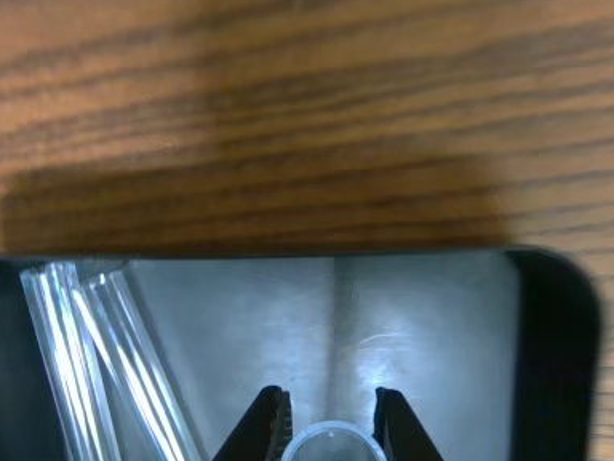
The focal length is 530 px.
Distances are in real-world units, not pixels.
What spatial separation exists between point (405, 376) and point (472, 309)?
3.3 centimetres

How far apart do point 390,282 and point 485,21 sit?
85mm

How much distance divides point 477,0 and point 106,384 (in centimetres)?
17.7

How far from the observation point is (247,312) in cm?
18.0

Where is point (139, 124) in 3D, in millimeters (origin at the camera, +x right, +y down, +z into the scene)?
(-54, -34, 173)

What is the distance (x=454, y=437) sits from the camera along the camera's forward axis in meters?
0.18

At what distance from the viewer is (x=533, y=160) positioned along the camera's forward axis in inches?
6.41

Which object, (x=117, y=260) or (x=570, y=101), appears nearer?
(x=570, y=101)

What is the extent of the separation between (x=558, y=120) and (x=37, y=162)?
0.17 metres

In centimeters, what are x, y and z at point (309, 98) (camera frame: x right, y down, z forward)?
(0.1, -4.1, 16.6)

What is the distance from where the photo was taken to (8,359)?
171 millimetres

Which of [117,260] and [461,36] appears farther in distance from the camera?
[117,260]

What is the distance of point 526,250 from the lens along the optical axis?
16.6cm

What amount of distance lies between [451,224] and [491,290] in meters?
0.03

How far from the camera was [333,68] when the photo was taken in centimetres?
16.4

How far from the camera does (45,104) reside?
177mm

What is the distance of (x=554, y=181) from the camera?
16.3 cm

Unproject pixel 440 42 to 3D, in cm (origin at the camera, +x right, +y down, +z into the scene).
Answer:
(4.1, -5.7, 16.0)

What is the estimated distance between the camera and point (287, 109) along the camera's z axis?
0.550 feet

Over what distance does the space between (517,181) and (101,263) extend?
140 mm
